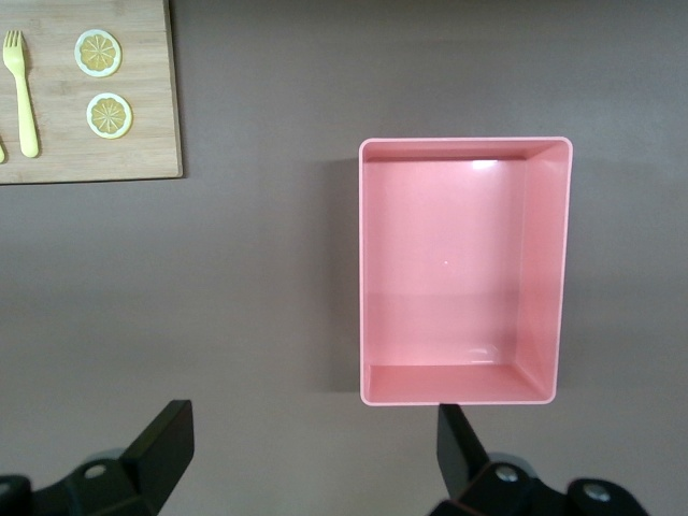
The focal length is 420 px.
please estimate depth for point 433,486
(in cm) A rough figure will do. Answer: 64 cm
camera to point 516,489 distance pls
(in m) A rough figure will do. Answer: 0.10 m
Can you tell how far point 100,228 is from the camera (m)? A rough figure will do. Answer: 0.58 m
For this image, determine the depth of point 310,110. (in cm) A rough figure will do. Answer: 56 cm
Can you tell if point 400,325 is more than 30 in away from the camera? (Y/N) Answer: N
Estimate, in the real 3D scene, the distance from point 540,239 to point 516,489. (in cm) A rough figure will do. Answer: 49 cm
